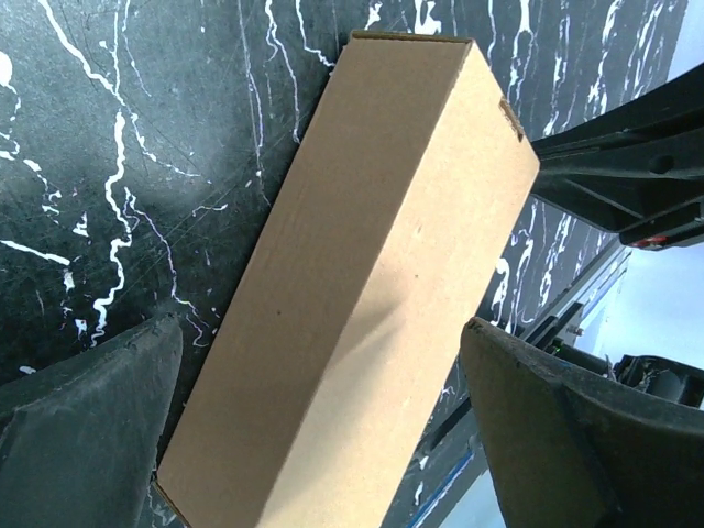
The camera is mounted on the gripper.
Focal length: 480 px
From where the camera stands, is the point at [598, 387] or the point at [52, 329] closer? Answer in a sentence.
It's the point at [598, 387].

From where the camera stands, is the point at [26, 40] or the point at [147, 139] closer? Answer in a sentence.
It's the point at [26, 40].

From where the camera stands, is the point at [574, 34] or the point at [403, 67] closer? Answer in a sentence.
It's the point at [403, 67].

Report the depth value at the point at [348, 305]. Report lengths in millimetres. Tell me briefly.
143 millimetres from the camera.

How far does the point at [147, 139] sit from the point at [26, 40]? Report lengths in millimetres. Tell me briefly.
Best guess: 36 millimetres.

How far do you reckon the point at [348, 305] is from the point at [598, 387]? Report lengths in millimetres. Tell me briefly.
Roughly 71 millimetres in a straight line.

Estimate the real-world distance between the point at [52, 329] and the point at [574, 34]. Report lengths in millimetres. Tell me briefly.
359 millimetres or so.

